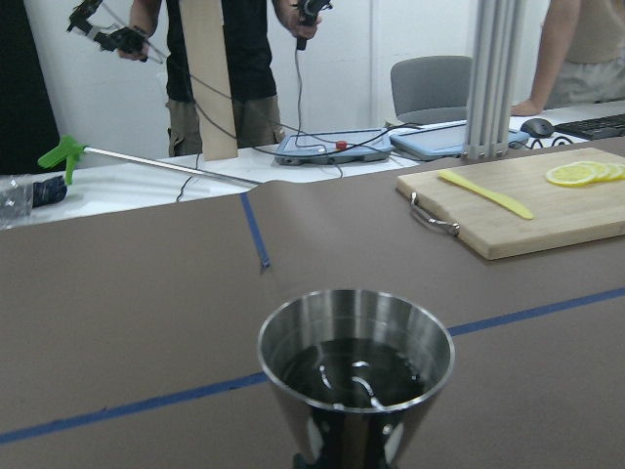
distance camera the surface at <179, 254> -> 0.5 m
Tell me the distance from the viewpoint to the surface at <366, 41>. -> 2.5 m
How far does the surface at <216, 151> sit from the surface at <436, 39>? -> 1.9 m
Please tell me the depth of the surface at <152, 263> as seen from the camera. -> 0.5 m
